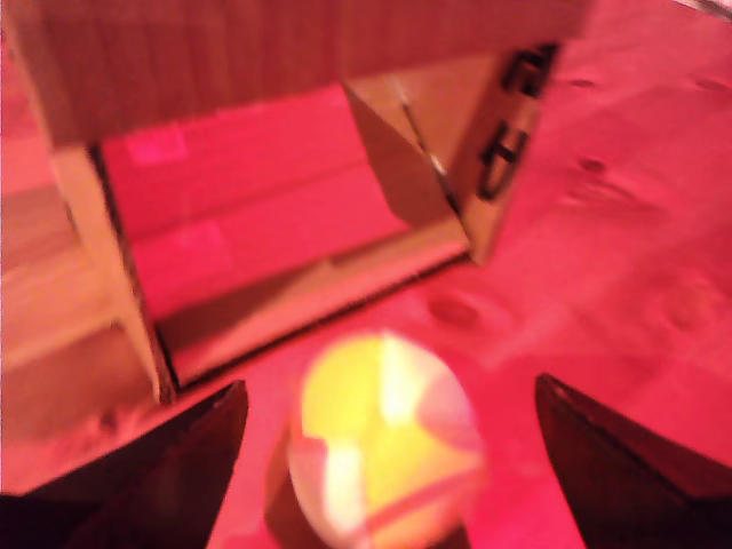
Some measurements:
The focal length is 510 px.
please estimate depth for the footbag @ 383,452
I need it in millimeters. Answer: I'd say 122 mm.
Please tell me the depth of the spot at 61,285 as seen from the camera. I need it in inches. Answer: I'd say 8.2 in.
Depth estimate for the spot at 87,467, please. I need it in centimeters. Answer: 8.7 cm.
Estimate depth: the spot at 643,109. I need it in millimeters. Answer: 358 mm from the camera.
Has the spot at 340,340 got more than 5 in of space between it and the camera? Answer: Yes.
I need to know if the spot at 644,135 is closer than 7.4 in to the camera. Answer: No.
